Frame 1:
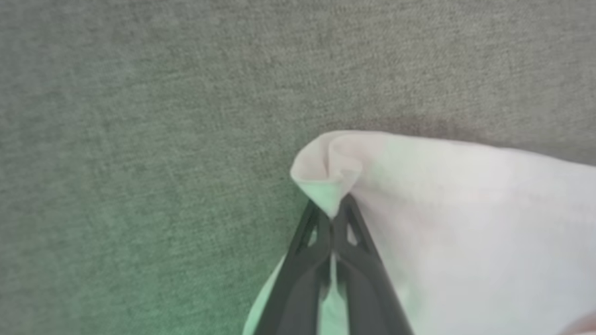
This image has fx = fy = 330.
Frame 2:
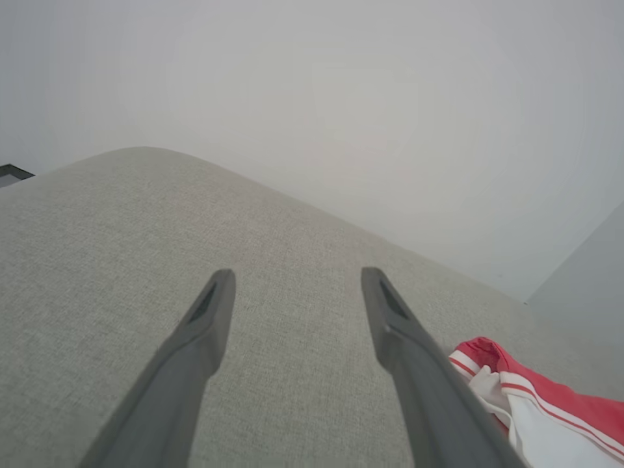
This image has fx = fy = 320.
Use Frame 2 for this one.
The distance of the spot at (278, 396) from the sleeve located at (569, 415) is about 0.219 metres.
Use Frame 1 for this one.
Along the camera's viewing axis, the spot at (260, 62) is 0.097 metres out.
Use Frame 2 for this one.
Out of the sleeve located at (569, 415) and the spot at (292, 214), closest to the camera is the sleeve located at (569, 415).
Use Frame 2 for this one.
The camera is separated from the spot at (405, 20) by 0.550 metres.
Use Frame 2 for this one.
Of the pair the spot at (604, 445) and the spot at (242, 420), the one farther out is the spot at (604, 445).
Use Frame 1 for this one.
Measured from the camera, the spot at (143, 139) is 0.098 metres away.
